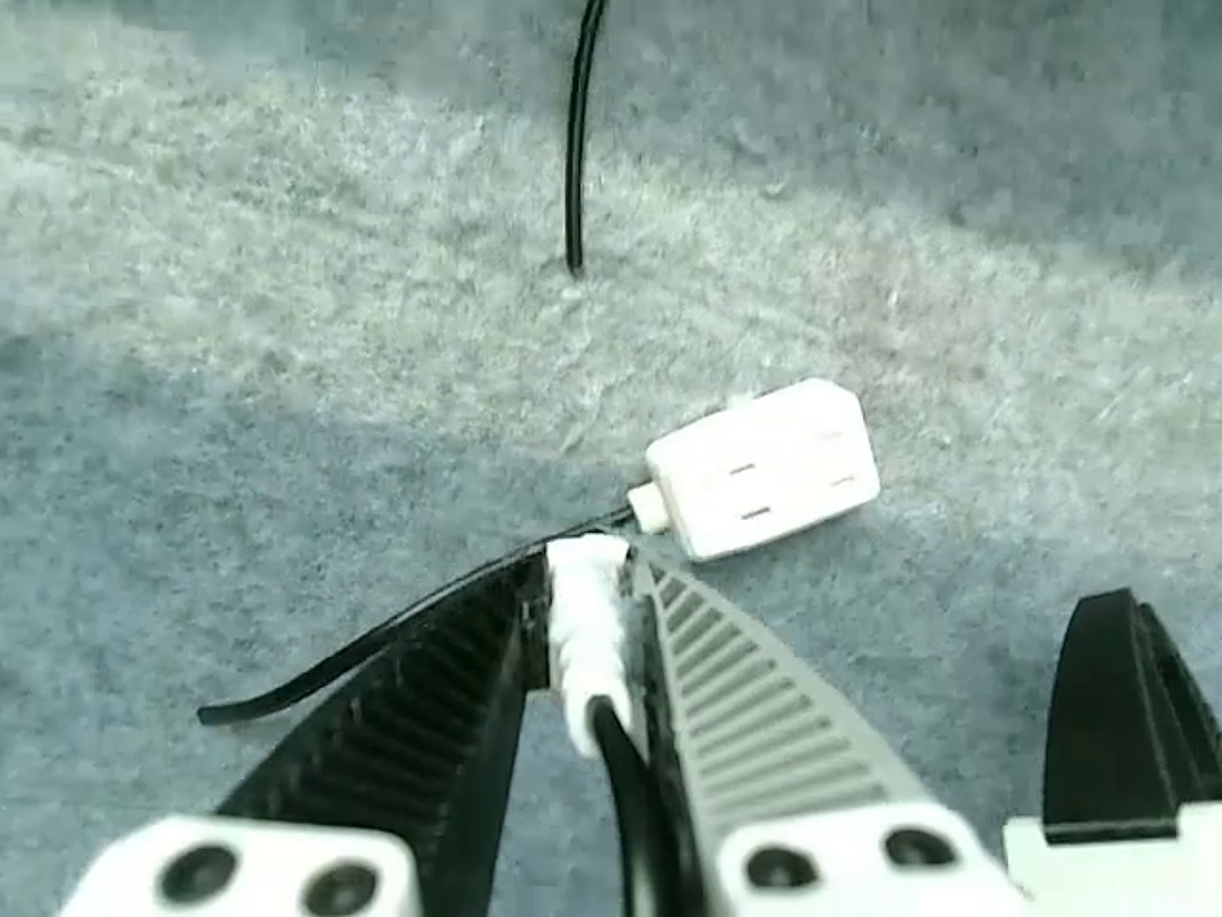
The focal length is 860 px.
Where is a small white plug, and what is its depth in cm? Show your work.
Location: (596, 629)
Endpoints: (550, 647), (621, 645)
Apparent size = sqrt((621 - 550)^2 + (647 - 645)^2) = 71 px
Physical size ≈ 1.0 cm
Depth = focal length * physical size / apparent size = 860 * 1.0 / 71 = 12.1 cm
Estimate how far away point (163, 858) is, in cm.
7.2
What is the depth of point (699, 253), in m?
0.206
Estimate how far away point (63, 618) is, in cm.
20.7
